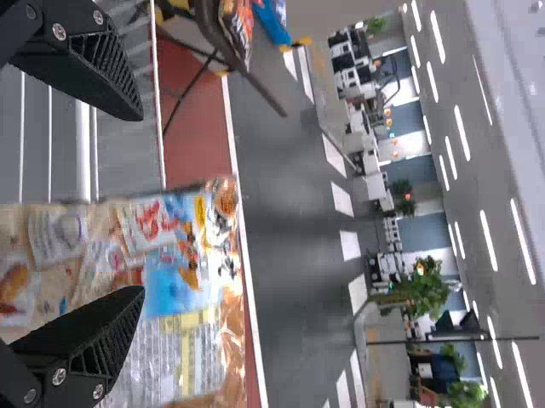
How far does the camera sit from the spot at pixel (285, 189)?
369 centimetres.
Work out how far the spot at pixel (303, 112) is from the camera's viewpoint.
494 centimetres.
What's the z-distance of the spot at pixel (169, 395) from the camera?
21 centimetres.
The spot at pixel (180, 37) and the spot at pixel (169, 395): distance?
212 centimetres.
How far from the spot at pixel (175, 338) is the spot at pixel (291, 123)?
427 centimetres.
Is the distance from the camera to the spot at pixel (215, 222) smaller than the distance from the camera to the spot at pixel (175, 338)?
No.
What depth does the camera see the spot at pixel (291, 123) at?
433 centimetres.
